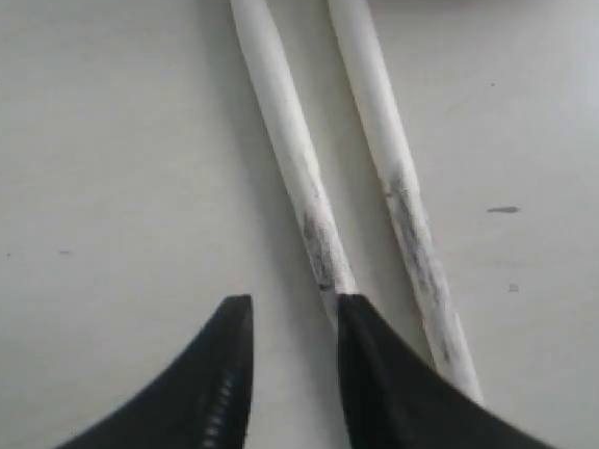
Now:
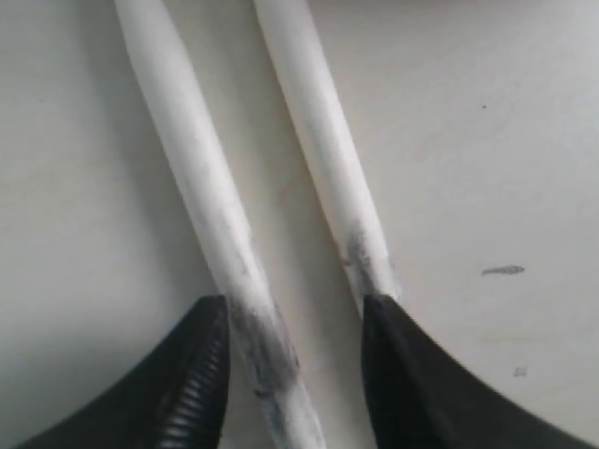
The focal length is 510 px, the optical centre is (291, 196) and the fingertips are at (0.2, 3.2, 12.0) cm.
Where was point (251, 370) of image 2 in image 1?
[317, 269]
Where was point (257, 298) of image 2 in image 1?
[325, 216]
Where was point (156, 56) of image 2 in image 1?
[258, 38]
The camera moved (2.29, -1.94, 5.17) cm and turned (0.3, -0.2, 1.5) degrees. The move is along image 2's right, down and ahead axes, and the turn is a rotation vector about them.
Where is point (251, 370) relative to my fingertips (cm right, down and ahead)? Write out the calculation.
Match in image 1: (317, 269)
Lens distortion: small
Corrected for the turn = (317, 269) rotated by (-0.3, 0.2, -1.5) degrees = (321, 271)
Disparity in y = 271 - 370 = -99 px
Pixels from centre = 271 - 196 = 75 px
Depth = (focal length × move down - pixels from centre × move ahead) / disparity = (510 × (-1.94) - 75 × 5.17) / (-99) = (-989.4 - 387.75) / (-99) = -1377.15 / (-99) = 13.9 cm
Right of the camera = (x - centre x) × depth / focal length = (251 - 291) × 13.9 / 510 = -1.1 cm
Down from the camera = (y - centre y) × depth / focal length = (370 - 196) × 13.9 / 510 = 4.7 cm
From the fingertips = (right, down, depth) - fingertips = (-1.1, 4.7, 13.9) - (0.2, 3.2, 12.0) = (-1.3, 1.5, 1.9) cm
Between the fingers? no
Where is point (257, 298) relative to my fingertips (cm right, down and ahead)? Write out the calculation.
Match in image 1: (325, 216)
Lens distortion: small
Corrected for the turn = (325, 216) rotated by (-0.3, 0.2, -1.5) degrees = (327, 218)
Disparity in y = 218 - 298 = -80 px
Pixels from centre = 218 - 196 = 22 px
Depth = (focal length × move down - pixels from centre × move ahead) / disparity = (510 × (-1.94) - 22 × 5.17) / (-80) = (-989.4 - 113.74) / (-80) = -1103.14 / (-80) = 13.8 cm
Right of the camera = (x - centre x) × depth / focal length = (257 - 291) × 13.8 / 510 = -0.9 cm
Down from the camera = (y - centre y) × depth / focal length = (298 - 196) × 13.8 / 510 = 2.8 cm
From the fingertips = (right, down, depth) - fingertips = (-0.9, 2.8, 13.8) - (0.2, 3.2, 12.0) = (-1.1, -0.4, 1.8) cm
Between the fingers? no
